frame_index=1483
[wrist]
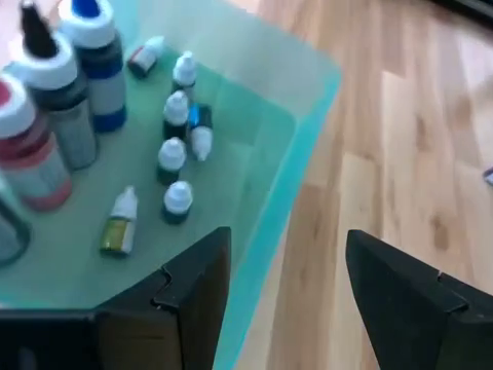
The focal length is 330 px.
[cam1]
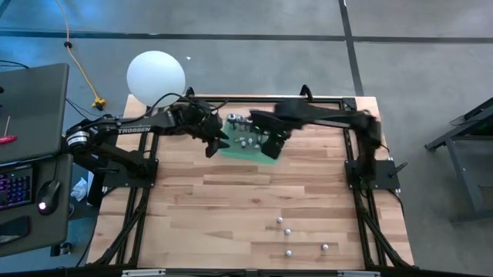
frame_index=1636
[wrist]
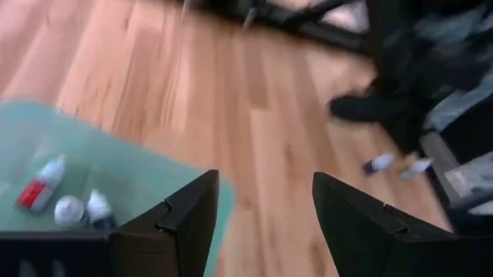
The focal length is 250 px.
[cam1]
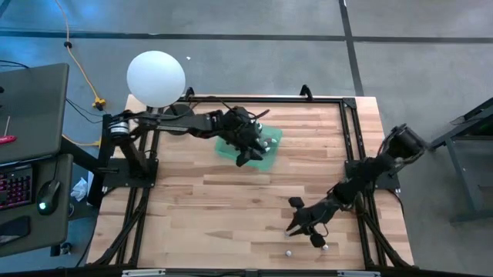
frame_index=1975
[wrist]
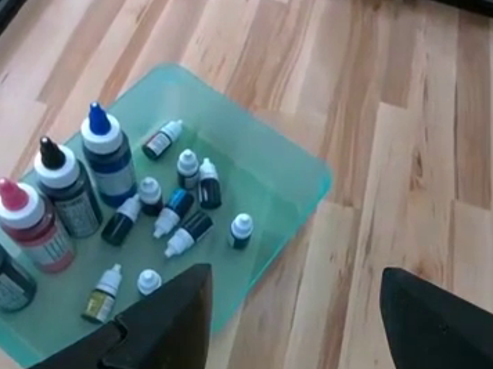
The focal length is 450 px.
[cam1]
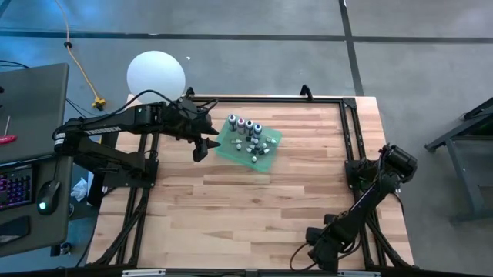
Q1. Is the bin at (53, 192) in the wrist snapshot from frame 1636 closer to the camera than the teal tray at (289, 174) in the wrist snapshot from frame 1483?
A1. yes

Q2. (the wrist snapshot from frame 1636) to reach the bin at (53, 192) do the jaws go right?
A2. no

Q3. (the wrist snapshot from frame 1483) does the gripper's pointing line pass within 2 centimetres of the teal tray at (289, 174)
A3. no

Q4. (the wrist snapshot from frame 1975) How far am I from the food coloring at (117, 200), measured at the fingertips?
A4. about 30.7 centimetres

